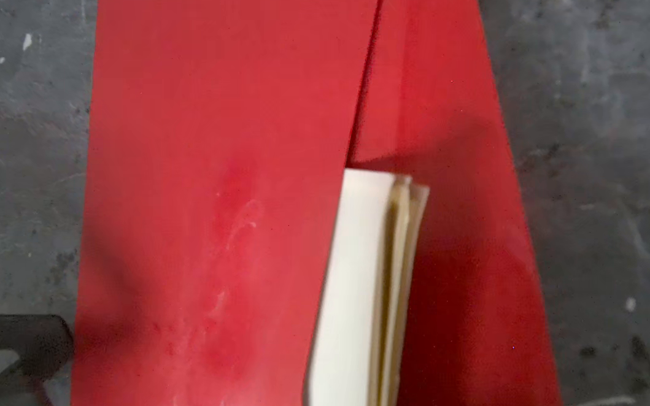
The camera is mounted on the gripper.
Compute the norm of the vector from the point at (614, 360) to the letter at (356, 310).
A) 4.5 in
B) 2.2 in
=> B
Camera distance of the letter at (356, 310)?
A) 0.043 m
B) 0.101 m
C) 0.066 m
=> B
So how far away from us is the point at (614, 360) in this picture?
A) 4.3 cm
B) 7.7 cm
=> B
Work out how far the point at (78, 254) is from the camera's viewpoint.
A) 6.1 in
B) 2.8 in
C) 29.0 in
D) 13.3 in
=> A
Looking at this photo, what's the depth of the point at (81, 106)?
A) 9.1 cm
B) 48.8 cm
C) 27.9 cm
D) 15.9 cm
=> D
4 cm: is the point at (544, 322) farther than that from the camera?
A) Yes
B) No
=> A
